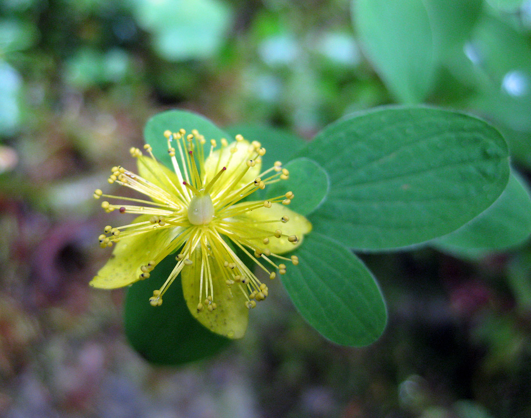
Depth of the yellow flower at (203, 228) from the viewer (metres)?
0.057 m.

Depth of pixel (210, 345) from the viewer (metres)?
0.064 m.

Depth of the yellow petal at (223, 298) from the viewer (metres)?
0.056 m.

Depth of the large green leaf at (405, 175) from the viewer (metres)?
0.059 m.

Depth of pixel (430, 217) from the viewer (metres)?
0.058 m.

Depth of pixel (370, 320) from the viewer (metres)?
0.056 m.

